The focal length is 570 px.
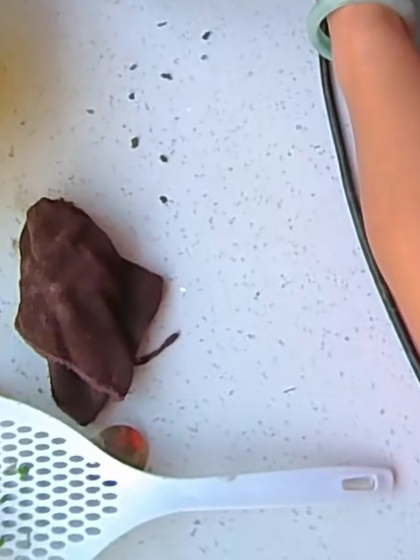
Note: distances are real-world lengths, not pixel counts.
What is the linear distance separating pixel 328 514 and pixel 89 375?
18.9 cm

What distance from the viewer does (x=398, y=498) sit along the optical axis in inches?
16.21

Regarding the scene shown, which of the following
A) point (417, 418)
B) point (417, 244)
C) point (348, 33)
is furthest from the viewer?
point (417, 418)

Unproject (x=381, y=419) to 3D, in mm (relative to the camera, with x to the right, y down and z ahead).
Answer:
(122, 99, 421)

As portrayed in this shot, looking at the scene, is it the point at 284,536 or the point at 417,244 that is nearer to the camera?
the point at 417,244

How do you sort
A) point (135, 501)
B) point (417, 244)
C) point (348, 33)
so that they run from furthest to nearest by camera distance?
1. point (135, 501)
2. point (348, 33)
3. point (417, 244)

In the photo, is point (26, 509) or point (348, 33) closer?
point (348, 33)

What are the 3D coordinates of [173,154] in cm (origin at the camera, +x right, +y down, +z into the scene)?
(-2.9, -10.0, 44.9)

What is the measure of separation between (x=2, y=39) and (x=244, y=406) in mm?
357

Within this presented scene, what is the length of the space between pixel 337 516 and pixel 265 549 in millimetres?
55

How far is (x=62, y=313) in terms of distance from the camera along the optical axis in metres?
0.374

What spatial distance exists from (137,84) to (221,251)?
0.157m

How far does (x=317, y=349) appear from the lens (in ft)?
1.397

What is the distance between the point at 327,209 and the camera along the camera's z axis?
44.7cm

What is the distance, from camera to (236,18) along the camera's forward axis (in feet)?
1.573

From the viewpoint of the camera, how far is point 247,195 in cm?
44.7

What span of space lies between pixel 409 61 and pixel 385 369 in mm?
221

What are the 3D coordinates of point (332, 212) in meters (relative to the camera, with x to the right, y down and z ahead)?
(0.096, -0.053, 0.447)

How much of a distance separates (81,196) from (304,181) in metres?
0.177

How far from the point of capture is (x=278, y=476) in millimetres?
385

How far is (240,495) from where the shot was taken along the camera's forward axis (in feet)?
1.250

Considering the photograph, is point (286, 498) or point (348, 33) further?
point (286, 498)

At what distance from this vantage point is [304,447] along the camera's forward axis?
41.2 centimetres
